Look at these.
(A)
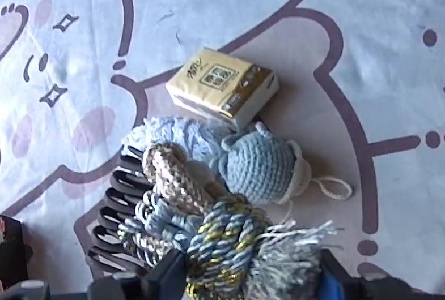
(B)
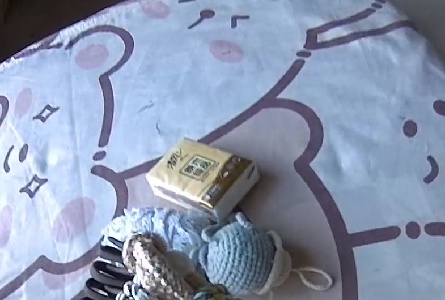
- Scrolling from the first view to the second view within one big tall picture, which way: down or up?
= up
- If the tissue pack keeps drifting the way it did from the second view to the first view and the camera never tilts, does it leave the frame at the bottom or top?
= top
